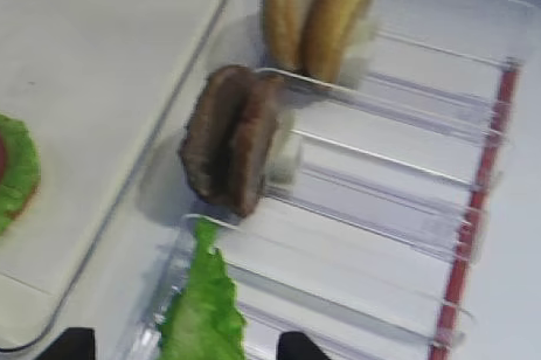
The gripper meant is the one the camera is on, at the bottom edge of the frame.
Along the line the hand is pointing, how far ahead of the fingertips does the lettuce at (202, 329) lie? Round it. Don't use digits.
sixteen centimetres
